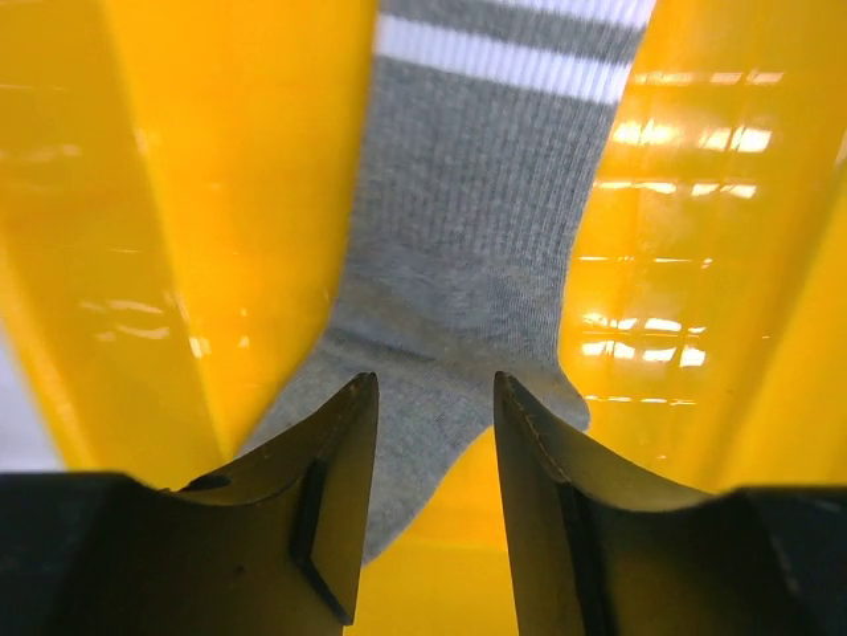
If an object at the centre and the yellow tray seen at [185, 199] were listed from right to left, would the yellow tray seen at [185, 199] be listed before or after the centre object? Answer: after
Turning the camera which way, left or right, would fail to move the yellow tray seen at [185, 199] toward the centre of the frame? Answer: right
